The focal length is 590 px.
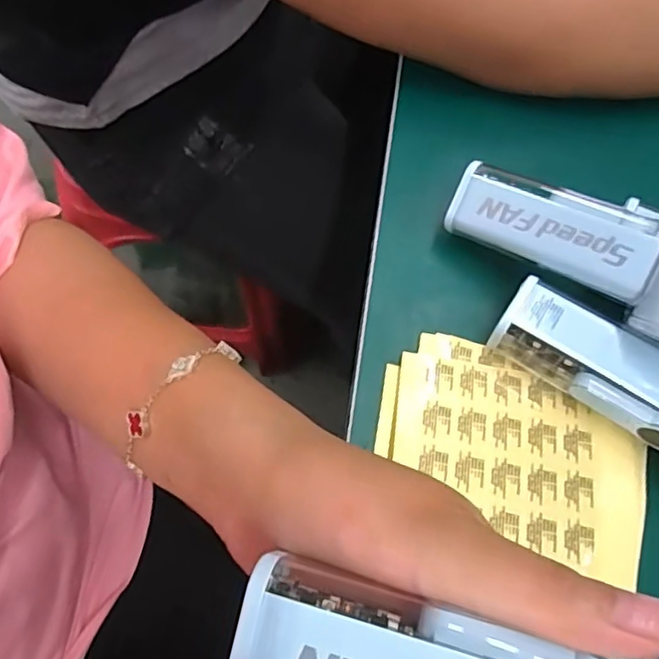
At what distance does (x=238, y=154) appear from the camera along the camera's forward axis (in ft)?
1.70

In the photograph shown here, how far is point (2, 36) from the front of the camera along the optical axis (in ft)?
1.47

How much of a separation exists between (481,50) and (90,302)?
249mm

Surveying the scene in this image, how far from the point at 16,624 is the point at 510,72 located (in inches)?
16.06

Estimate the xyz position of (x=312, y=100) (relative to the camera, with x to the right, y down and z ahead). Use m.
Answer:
(-0.019, -0.236, 0.598)

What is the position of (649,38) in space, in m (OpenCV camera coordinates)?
(0.180, -0.165, 0.335)

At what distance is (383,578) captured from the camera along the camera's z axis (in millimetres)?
151

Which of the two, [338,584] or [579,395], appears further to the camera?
[579,395]

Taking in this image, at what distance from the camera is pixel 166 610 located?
399 mm

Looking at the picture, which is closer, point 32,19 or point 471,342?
point 471,342

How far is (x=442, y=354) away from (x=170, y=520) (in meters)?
0.24

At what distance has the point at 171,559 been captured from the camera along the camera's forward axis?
41.6 centimetres

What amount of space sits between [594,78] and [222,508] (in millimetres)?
322

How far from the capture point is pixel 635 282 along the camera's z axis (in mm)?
276

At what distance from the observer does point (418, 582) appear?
0.15 metres

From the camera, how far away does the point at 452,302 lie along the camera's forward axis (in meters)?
0.32

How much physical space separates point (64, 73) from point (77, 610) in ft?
1.26

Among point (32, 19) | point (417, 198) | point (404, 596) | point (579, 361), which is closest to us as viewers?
point (404, 596)

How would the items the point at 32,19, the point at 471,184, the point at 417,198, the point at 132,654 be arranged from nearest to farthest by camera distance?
the point at 471,184 < the point at 417,198 < the point at 132,654 < the point at 32,19

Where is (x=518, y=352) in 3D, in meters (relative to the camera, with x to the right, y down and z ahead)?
(0.094, 0.011, 0.302)

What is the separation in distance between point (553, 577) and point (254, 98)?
558 mm

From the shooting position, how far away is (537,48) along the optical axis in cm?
32.4

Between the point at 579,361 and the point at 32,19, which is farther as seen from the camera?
the point at 32,19
